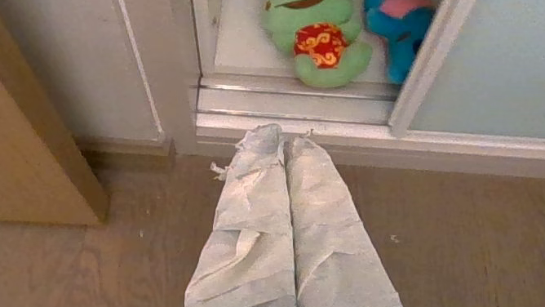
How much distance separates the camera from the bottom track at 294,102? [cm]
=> About 77.1 cm.
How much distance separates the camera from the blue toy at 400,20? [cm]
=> About 73.7 cm.
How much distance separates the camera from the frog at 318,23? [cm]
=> About 73.4 cm.
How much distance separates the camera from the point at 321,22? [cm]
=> About 73.6 cm.
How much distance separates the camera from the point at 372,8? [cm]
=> About 75.6 cm.
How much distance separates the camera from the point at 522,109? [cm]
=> About 69.5 cm.
